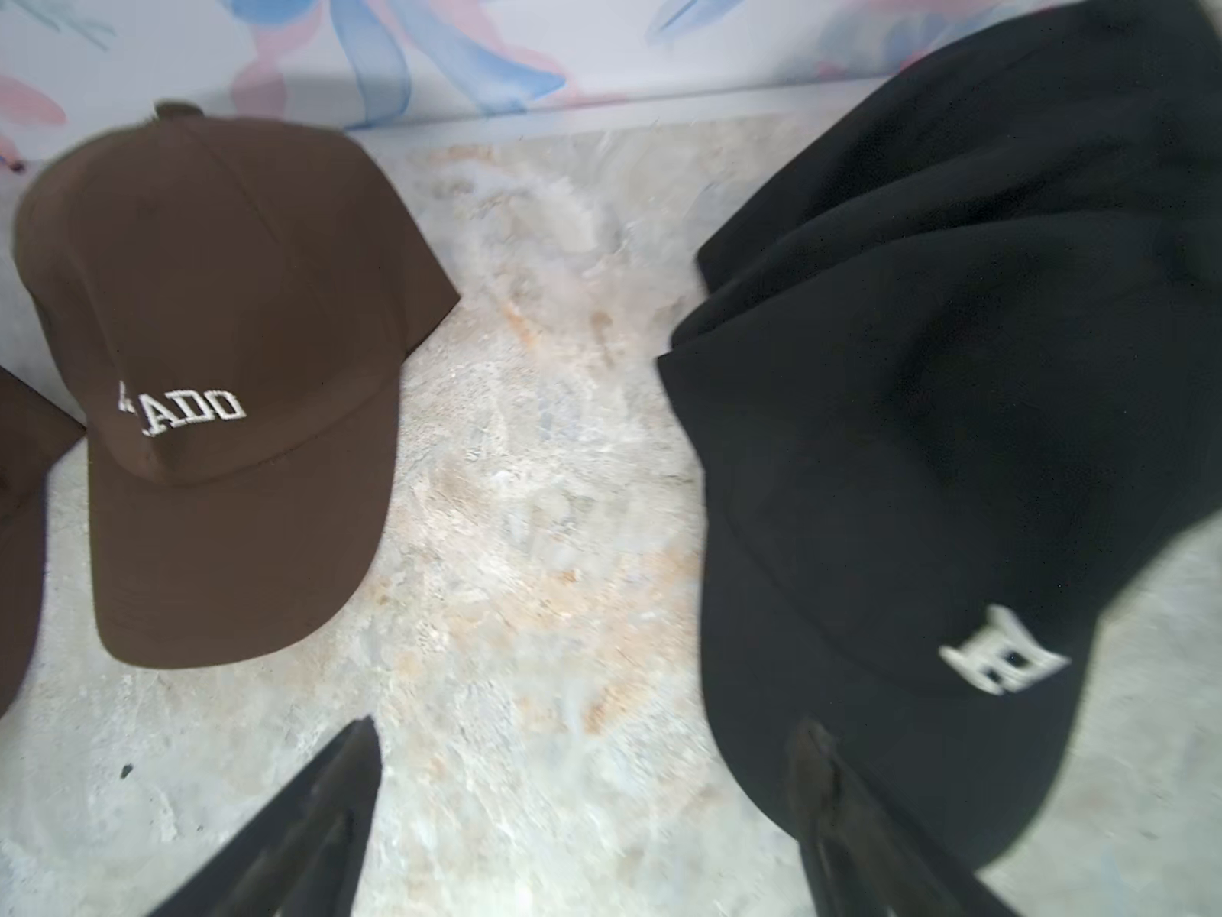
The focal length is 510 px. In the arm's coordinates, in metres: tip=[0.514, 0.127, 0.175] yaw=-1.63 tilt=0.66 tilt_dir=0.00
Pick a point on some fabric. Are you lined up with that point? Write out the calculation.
Fabric: at (1003, 354)
Where the gripper would land, going straight down: (608, 636)
Offset right in the image ≈ 0.113 m
Offset up in the image ≈ 0.087 m
Image right, in the arm's axes = (cos(yaw), sin(yaw)) = (cos(-1.63), sin(-1.63)) = (-0.059, -0.998)
Image up, in the arm's axes = (-sin(yaw), cos(yaw)) = (0.998, -0.059)
Move = offset right × image right + offset up × image up = 0.113 × (-0.059, -0.998) + 0.087 × (0.998, -0.059) = (0.080, -0.118) m
New position = tip + move = (0.514, 0.127) + (0.080, -0.118) = (0.594, 0.009) m
Distance to move = √(0.080² + (-0.118)²) = 0.143 m
Lined up (within 0.02 m)? 0.143 ≥ 0.02, so no
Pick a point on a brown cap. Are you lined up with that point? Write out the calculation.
Brown cap: at (235, 278)
Where the gripper would land, going straight down: (608, 636)
Offset right in the image ≈ -0.141 m
Offset up in the image ≈ 0.130 m
Image right, in the arm's axes = (cos(yaw), sin(yaw)) = (cos(-1.63), sin(-1.63)) = (-0.059, -0.998)
Image up, in the arm's axes = (-sin(yaw), cos(yaw)) = (0.998, -0.059)
Move = offset right × image right + offset up × image up = -0.141 × (-0.059, -0.998) + 0.130 × (0.998, -0.059) = (0.138, 0.133) m
New position = tip + move = (0.514, 0.127) + (0.138, 0.133) = (0.652, 0.260) m
Distance to move = √(0.138² + 0.133²) = 0.192 m
Lined up (within 0.02 m)? 0.192 ≥ 0.02, so no
